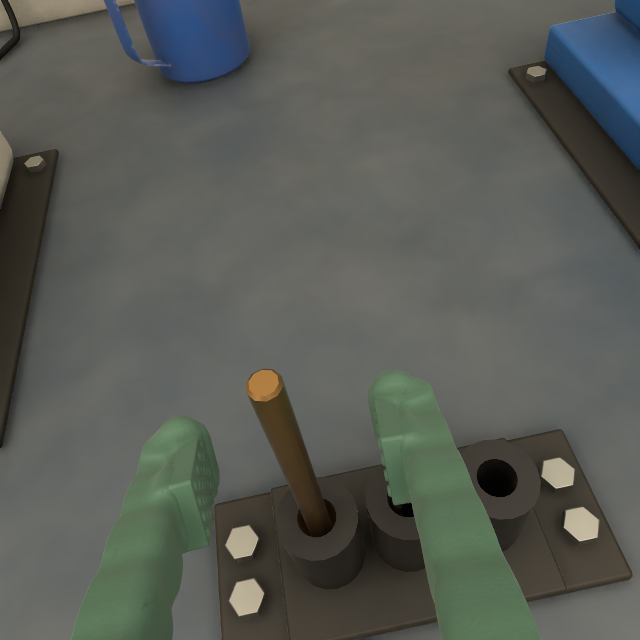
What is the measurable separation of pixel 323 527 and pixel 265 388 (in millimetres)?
86

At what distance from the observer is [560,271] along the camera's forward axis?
29.2 centimetres

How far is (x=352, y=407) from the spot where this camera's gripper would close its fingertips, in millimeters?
92

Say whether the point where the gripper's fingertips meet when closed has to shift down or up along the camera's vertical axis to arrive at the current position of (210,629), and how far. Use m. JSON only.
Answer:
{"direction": "down", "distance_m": 0.081}

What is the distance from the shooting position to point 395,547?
0.185 metres

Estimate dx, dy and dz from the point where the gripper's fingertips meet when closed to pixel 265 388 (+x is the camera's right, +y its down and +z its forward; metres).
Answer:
(-0.003, -0.021, -0.055)

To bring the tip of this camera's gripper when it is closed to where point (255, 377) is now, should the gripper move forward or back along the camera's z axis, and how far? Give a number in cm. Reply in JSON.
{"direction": "back", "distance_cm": 5.3}

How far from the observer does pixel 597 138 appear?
343 mm

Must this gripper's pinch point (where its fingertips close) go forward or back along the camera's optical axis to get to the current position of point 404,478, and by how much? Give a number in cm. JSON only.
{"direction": "back", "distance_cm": 3.5}

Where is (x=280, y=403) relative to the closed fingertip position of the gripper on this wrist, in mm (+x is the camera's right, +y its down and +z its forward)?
(0, -17, -53)

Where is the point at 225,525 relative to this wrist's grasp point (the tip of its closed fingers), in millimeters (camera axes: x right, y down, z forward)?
(-30, 49, 59)

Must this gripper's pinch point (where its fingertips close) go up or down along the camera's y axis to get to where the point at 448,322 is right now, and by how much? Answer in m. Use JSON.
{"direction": "up", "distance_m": 0.033}

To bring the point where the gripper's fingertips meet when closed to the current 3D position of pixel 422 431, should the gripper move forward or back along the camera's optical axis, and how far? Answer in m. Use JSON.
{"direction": "back", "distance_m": 0.036}

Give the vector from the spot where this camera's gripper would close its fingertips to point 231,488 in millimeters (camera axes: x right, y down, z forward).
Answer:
(-30, 38, 73)

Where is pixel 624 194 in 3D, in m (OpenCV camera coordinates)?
(0.169, -0.070, 0.312)

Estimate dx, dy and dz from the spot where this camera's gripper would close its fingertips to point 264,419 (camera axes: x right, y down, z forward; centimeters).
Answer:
(-0.4, -1.3, -4.9)

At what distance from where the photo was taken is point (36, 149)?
0.423 meters

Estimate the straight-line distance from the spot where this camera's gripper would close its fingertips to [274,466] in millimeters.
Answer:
83
